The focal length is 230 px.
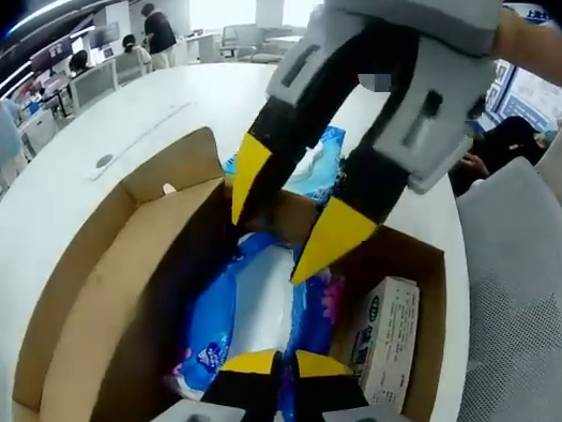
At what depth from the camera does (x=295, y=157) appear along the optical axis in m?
0.111

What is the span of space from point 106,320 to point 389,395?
164mm

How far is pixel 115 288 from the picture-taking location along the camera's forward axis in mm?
109

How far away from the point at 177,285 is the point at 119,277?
47 millimetres

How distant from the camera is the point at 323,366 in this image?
77 mm

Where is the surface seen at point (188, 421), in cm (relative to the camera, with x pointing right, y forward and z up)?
(-2.7, 3.7, -5.6)

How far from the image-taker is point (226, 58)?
348.3cm

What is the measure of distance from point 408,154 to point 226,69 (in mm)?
837

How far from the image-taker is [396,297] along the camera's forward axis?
119 mm

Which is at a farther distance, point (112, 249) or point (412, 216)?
point (412, 216)

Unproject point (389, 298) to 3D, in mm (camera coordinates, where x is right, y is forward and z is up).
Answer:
(67, 120, -52)

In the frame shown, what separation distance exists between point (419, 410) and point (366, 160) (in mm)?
122

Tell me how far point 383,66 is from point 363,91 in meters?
0.628

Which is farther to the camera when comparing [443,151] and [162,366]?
[162,366]

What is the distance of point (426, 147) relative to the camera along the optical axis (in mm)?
64

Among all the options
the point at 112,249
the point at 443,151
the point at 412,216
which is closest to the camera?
the point at 443,151

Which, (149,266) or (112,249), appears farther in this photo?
(112,249)

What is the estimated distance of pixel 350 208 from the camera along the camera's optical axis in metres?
0.080

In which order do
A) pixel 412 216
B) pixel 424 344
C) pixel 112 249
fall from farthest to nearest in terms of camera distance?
pixel 412 216 > pixel 112 249 > pixel 424 344

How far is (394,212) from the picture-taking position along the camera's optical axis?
0.257m

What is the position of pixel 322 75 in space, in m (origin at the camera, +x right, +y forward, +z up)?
(0.017, 0.083, 0.059)

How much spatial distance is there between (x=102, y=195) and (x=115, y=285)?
229 mm

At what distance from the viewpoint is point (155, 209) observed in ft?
0.568
